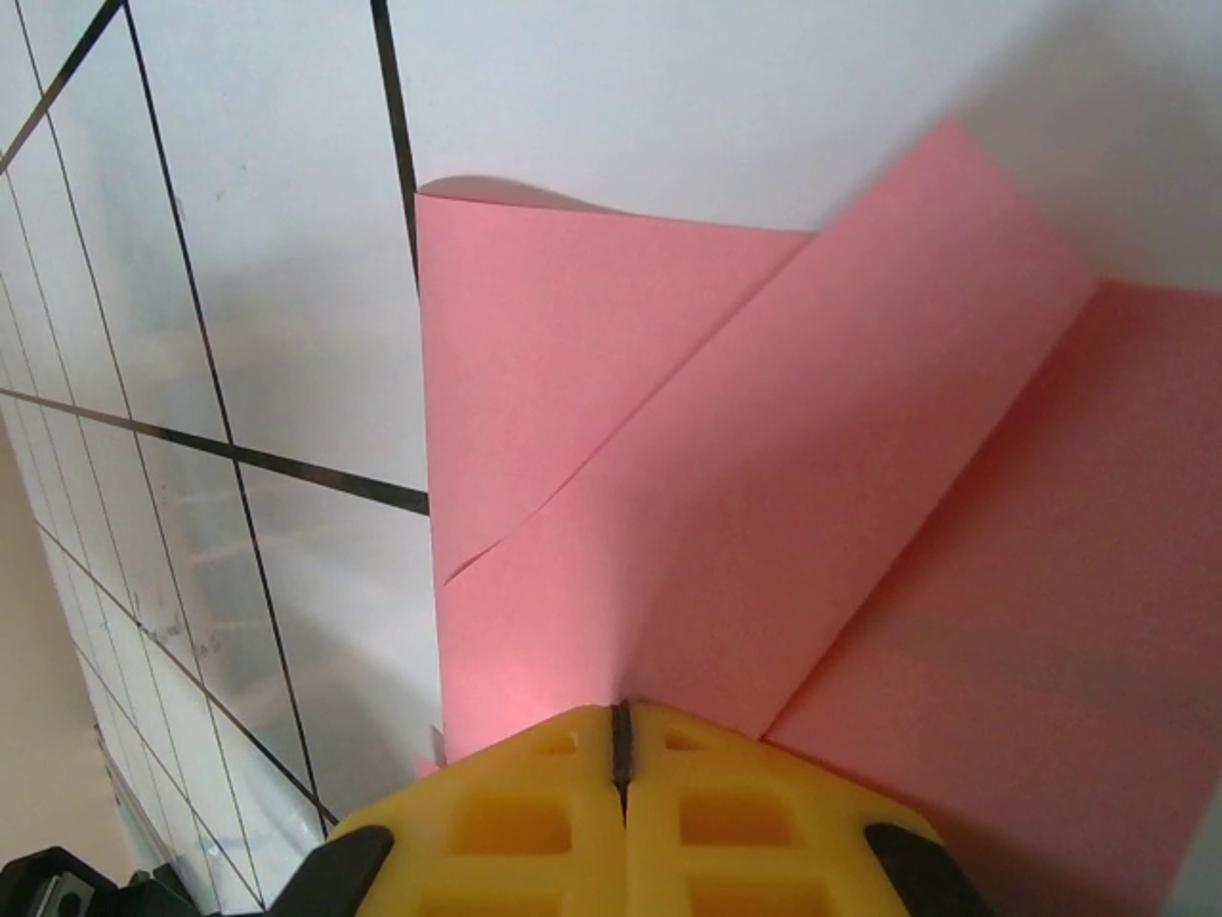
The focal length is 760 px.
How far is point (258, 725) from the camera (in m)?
0.232
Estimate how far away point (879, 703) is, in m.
0.067
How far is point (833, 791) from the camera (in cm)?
6.8
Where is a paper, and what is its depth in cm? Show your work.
Pixel: (694, 438)
Edge pixels: (745, 232), (786, 700)
Span in the image = √((786 - 745)² + (700 - 232)²) = 470 px
Real span ≈ 4.5 cm
Depth = focal length · real span / span in the image = 760 · 4.5 / 470 = 7.3 cm
